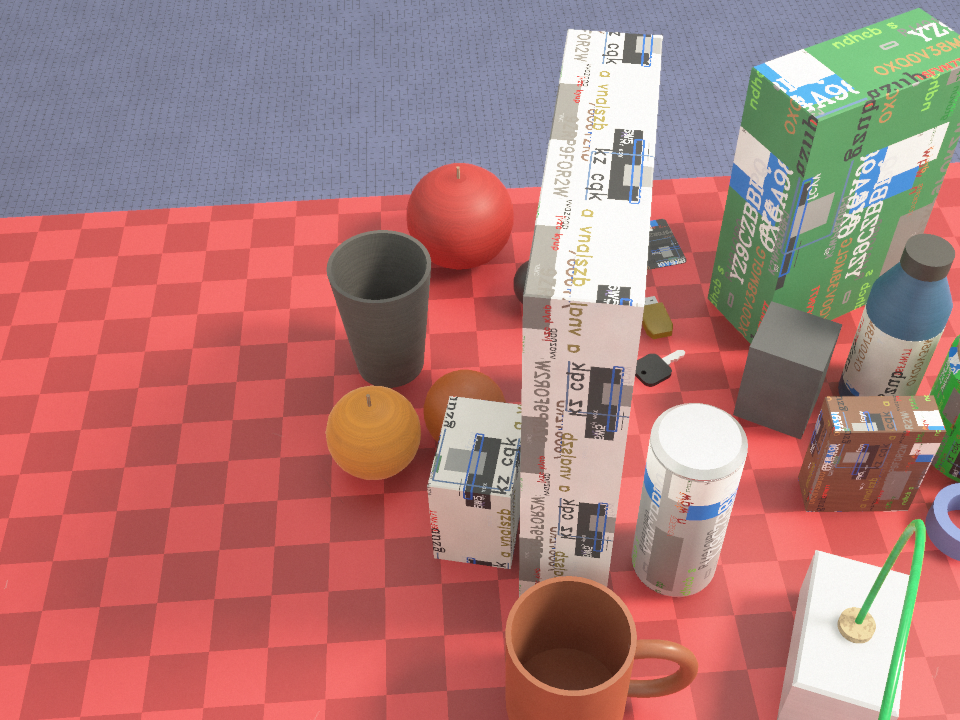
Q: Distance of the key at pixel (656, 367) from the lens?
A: 81.4 cm
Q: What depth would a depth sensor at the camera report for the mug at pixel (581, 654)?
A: 66.7 cm
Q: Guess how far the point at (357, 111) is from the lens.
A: 234.2 cm
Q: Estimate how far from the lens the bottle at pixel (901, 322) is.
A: 71.2 cm
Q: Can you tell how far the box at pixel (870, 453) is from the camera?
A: 68.5 cm
